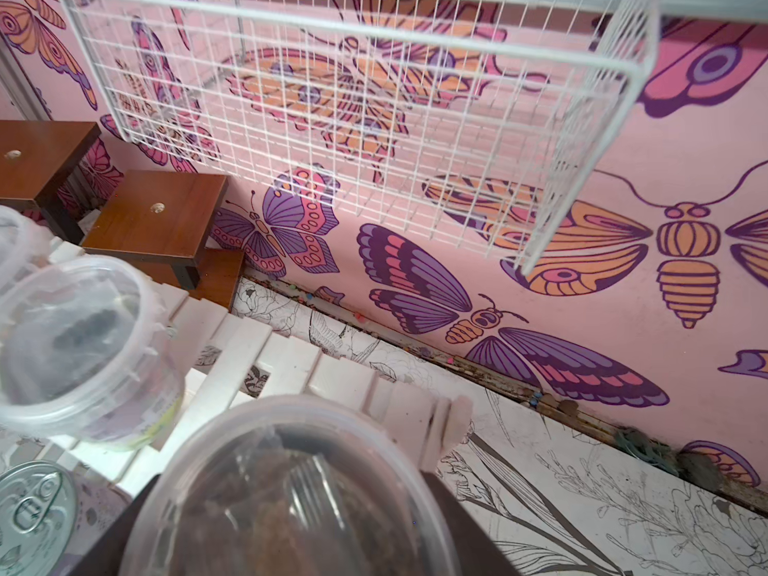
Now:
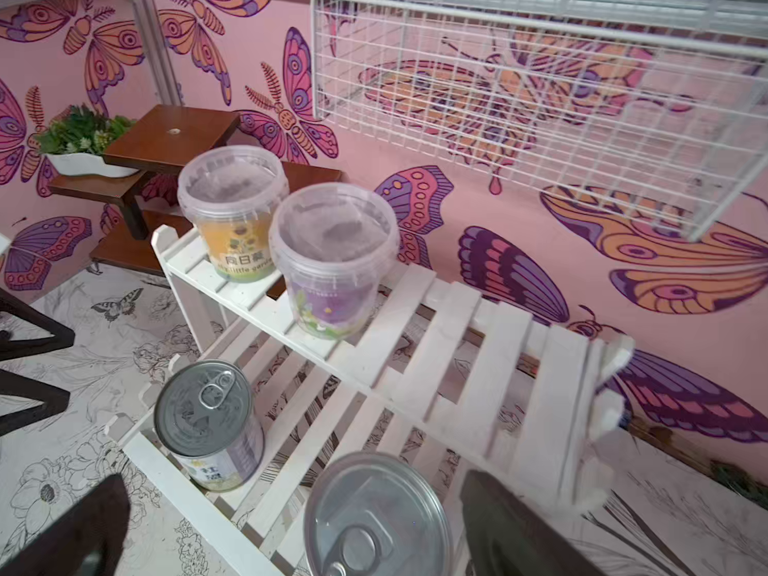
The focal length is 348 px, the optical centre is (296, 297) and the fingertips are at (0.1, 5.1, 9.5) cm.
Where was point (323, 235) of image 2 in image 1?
[55, 343]
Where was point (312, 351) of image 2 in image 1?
[104, 469]
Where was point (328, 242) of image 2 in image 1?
[59, 355]
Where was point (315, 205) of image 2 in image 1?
[57, 291]
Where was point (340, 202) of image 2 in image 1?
[93, 281]
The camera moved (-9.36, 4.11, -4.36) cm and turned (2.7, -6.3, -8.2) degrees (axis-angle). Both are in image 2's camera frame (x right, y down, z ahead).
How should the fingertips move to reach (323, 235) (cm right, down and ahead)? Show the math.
Match in image 1: (55, 343)
Lens distortion: small
Without the rotation = (55, 343) rotated by (-2.7, 6.3, 8.2) degrees = (102, 326)
Shift in x = 102 - 323 = -221 px
Pixels from centre = 102 - 296 = -194 px
Depth = (focal length * move right - pixels from centre * move ahead) / shift = (348 * (-9.36) - (-194) * (-4.36)) / (-221) = (-3257.28 - 845.84) / (-221) = -4103.12 / (-221) = 18.6 cm
Right of the camera ≈ 1.5 cm
Down from the camera ≈ -3.1 cm
Offset = (right, down, depth) - fingertips = (1.5, -3.1, 18.6) - (0.1, 5.1, 9.5) = (1.4, -8.2, 9.1) cm
Between the fingers? no
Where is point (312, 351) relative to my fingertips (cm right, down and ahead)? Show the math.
Match in image 1: (104, 469)
Lens distortion: small
Without the rotation = (104, 469) rotated by (-2.7, 6.3, 8.2) degrees = (125, 454)
Shift in x = 125 - 312 = -187 px
Pixels from centre = 125 - 296 = -171 px
Depth = (focal length * move right - pixels from centre * move ahead) / shift = (348 * (-9.36) - (-171) * (-4.36)) / (-187) = (-3257.28 - 745.56) / (-187) = -4002.84 / (-187) = 21.4 cm
Right of the camera ≈ 1.0 cm
Down from the camera ≈ 3.1 cm
Offset = (right, down, depth) - fingertips = (1.0, 3.1, 21.4) - (0.1, 5.1, 9.5) = (0.9, -2.0, 11.9) cm
Between the fingers? no
